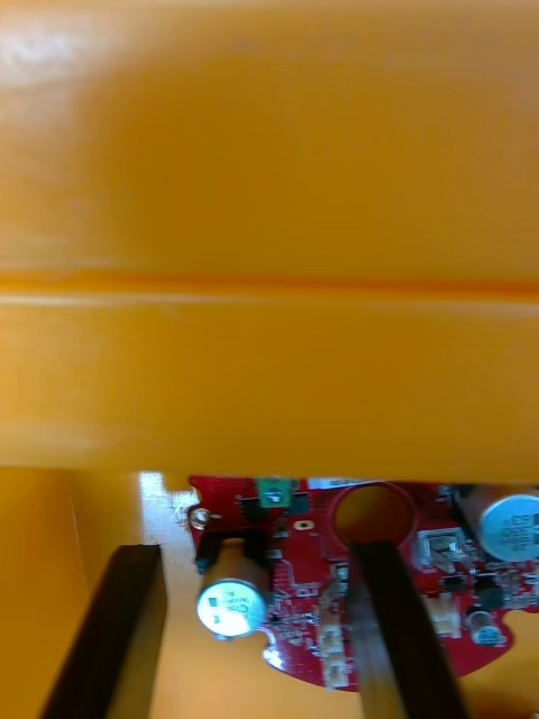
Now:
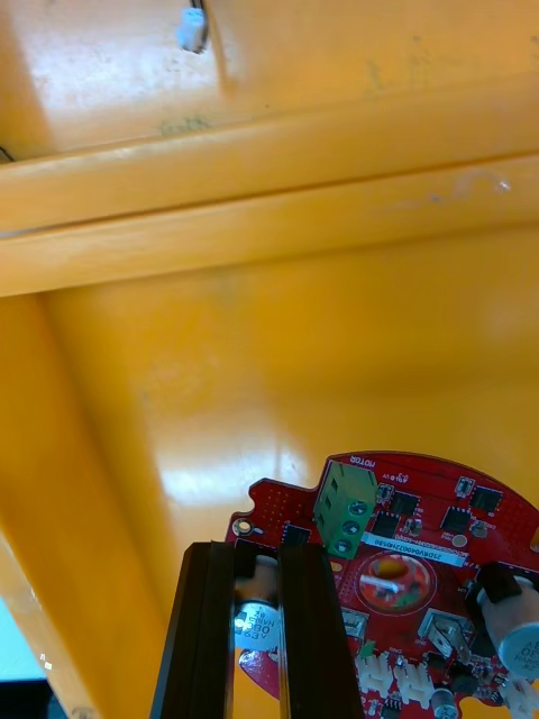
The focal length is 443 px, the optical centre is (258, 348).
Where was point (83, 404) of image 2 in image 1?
[67, 526]
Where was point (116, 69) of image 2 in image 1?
out of view
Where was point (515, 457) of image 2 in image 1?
out of view
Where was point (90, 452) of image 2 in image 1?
[65, 600]
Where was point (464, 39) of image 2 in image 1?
out of view
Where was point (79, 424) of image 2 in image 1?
[54, 559]
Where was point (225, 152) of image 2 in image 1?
out of view
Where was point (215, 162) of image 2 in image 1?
out of view
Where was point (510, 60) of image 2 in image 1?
out of view
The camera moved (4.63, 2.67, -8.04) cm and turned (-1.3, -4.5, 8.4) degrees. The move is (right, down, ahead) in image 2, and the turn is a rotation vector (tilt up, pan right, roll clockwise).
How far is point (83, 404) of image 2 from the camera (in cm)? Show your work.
Same point in image 1: (67, 526)
Lens distortion: small
Without the rotation = (67, 526) rotated by (1.3, 4.5, -8.4) degrees = (134, 532)
Shift in y = 532 - 404 = 128 px
Pixels from centre = 532 - 348 = 184 px
Depth = (focal length * move down - pixels from centre * move ahead) / shift = (443 * 2.67 - 184 * (-8.04)) / 128 = (1182.81 - (-1479.36)) / 128 = 2662.17 / 128 = 20.8 cm
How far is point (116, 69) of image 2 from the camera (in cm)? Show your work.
Same point in image 1: out of view, so can't triangulate
Estimated depth ~ 15.0 cm
